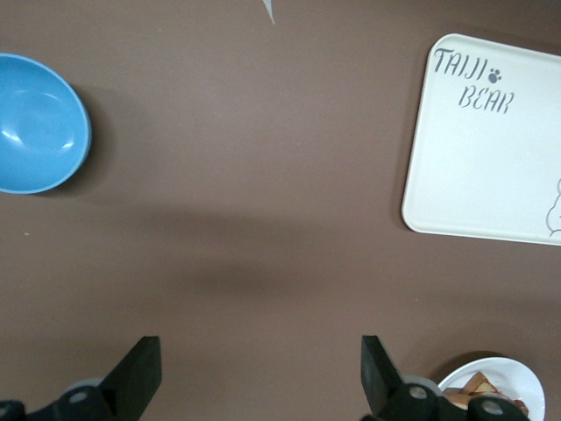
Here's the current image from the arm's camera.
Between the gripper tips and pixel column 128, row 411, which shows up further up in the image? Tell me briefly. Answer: In the image, the gripper tips appear further up.
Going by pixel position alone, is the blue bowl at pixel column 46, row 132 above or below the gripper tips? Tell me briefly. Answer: In the picture, the blue bowl at pixel column 46, row 132 is above the gripper tips.
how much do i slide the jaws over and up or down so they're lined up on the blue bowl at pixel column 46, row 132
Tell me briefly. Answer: Shift it 25.5 cm to the left and 13.5 cm up.
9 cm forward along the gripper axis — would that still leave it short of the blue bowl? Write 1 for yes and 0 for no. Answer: 1
